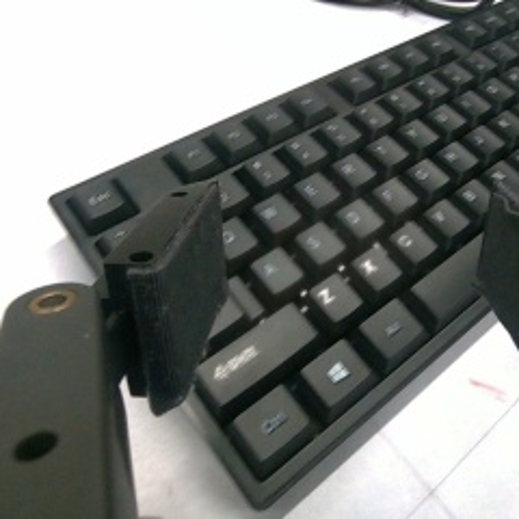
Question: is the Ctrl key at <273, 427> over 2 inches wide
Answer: No

